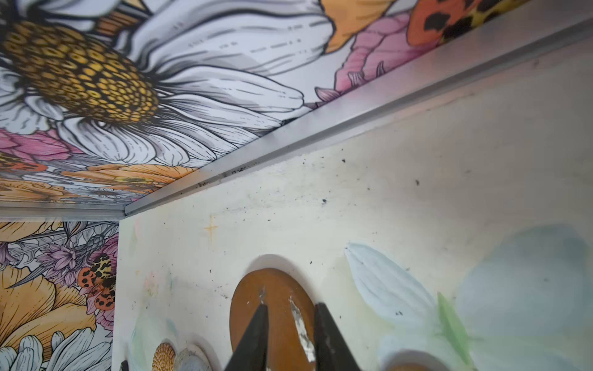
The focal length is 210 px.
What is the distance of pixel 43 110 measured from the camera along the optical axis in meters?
0.171

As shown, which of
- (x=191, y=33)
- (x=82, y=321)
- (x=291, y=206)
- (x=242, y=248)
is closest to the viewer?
(x=191, y=33)

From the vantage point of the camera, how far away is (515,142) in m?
0.100

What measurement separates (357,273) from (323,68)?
0.140 meters

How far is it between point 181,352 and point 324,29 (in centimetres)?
36.7

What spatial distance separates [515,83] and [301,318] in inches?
7.18

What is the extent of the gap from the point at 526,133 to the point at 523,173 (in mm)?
18

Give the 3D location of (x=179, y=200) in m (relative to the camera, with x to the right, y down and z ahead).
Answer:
(-0.185, 0.007, 0.347)

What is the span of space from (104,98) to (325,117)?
18.0cm

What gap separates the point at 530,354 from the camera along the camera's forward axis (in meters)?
0.092

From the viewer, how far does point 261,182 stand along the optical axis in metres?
0.217

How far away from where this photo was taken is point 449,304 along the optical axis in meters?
0.111

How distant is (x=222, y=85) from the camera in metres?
0.161

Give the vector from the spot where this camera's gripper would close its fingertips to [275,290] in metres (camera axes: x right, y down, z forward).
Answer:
(-0.012, 0.025, 0.085)

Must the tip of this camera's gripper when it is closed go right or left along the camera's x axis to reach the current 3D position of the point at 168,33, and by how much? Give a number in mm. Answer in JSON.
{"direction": "left", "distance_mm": 67}

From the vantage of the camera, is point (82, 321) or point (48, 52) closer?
point (48, 52)

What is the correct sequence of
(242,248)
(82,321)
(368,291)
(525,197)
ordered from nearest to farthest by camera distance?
(525,197) → (368,291) → (242,248) → (82,321)

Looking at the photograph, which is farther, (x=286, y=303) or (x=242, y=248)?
(x=242, y=248)

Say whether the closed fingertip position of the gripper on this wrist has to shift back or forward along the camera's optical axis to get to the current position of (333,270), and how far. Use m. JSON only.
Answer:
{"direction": "forward", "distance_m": 0.062}

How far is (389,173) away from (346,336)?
10.9 cm

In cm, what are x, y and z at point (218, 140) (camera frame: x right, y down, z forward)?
(-8.8, -6.4, 25.4)

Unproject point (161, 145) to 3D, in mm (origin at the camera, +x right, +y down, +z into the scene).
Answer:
(-158, -58, 254)

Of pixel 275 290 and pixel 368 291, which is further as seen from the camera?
pixel 275 290

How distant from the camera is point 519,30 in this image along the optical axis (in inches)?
4.44

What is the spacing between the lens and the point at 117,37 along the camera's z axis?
116mm

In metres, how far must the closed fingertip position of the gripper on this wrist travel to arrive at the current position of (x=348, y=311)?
0.072

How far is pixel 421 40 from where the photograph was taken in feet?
0.444
